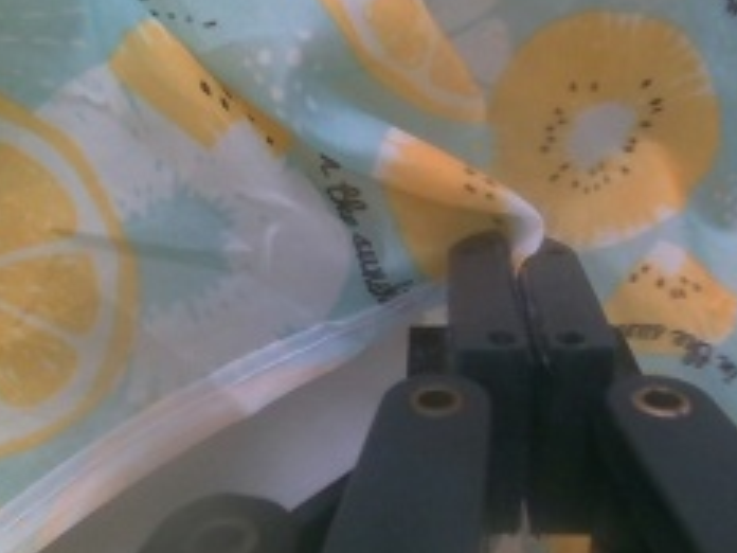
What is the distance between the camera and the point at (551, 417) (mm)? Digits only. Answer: 79
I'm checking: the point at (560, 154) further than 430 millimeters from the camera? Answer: no
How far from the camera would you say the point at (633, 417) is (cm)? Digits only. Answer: 6.8
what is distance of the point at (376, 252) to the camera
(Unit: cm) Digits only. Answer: 14.6
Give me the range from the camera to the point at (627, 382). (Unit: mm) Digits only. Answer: 73
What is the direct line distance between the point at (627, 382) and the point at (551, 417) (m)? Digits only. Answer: 0.010
